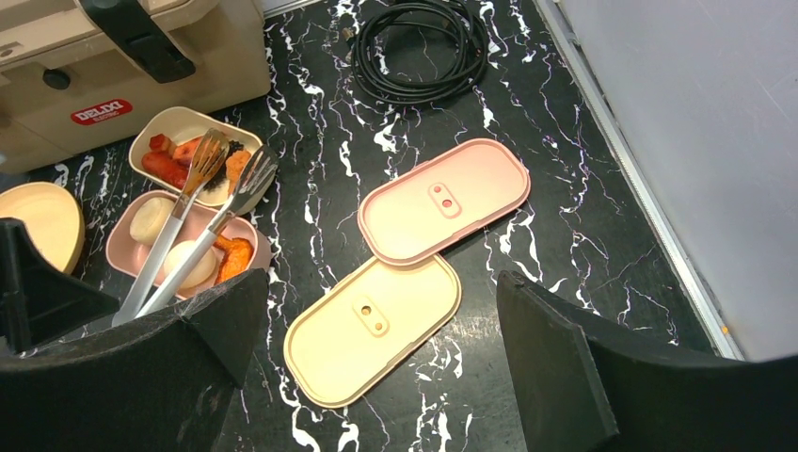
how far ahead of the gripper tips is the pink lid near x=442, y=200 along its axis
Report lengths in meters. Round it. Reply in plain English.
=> Approximately 0.23 metres.
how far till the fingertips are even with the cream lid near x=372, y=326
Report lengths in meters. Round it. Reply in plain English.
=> 0.11 metres or so.
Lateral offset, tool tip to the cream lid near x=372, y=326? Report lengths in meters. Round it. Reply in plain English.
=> Should be 0.02 metres left.
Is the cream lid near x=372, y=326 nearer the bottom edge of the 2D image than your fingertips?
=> Yes.
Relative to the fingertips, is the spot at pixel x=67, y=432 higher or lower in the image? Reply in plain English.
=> The spot at pixel x=67, y=432 is lower in the image.
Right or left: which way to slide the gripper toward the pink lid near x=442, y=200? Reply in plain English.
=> Right, judging by the image.
